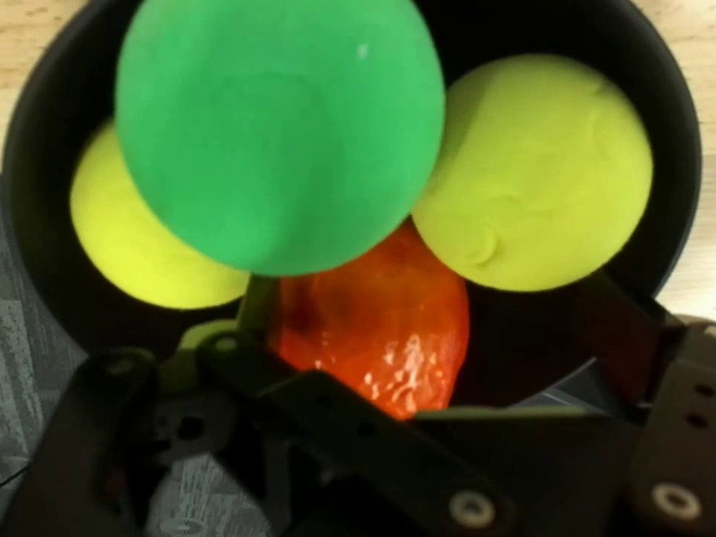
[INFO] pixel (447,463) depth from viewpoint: 2.9 in.
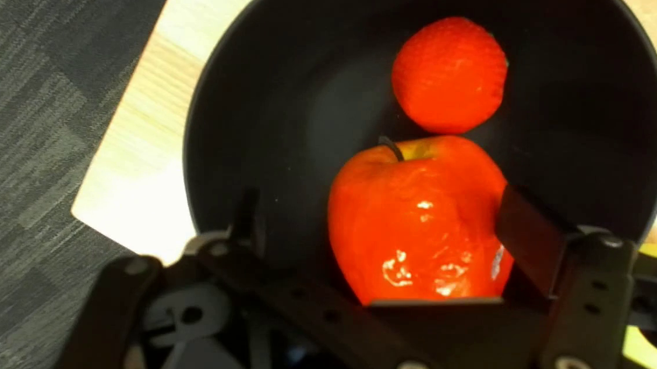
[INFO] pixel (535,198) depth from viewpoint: 5.7 in.
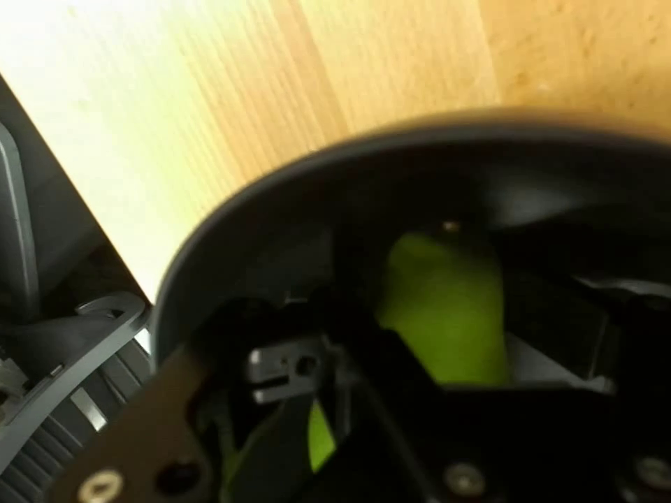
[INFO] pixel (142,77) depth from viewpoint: 6.6 in.
